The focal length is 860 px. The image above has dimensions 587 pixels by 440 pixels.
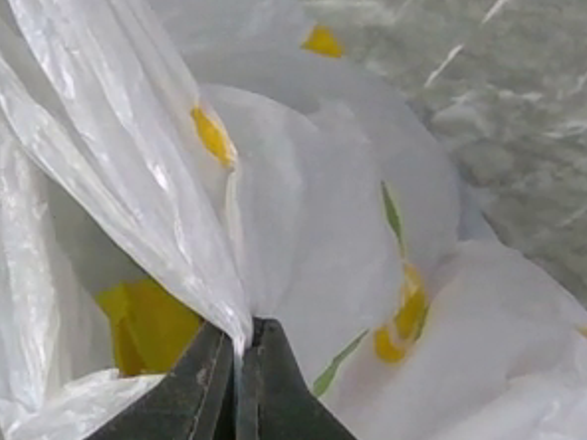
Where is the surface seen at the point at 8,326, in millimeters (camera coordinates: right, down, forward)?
(-55, 20, 163)

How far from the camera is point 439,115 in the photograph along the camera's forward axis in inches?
14.89

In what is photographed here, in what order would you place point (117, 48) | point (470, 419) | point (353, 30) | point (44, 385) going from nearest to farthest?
point (117, 48)
point (44, 385)
point (470, 419)
point (353, 30)

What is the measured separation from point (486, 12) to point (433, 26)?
0.03m

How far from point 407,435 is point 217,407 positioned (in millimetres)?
192

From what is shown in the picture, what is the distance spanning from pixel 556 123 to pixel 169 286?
0.27m

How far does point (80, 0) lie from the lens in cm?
13.5

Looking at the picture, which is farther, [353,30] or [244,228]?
[353,30]

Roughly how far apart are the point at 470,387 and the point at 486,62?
160 millimetres

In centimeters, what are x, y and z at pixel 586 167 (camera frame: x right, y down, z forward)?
(11.9, -2.1, 35.4)

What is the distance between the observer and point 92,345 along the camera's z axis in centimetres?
16.3

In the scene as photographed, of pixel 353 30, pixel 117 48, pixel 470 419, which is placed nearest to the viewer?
pixel 117 48

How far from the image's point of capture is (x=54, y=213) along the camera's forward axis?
0.525 feet

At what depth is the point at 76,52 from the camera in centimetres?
13.6

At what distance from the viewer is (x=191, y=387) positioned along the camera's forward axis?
0.11 meters

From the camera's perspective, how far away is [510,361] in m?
0.29

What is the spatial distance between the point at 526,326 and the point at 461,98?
0.386 feet

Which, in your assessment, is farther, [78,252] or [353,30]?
[353,30]

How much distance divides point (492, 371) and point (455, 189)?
0.09 metres

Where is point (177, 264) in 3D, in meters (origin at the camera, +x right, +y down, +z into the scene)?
(-0.018, 0.007, 0.132)

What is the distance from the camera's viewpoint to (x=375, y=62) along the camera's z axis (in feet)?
1.30

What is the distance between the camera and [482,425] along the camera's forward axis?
282 mm

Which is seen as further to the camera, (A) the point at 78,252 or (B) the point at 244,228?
(A) the point at 78,252
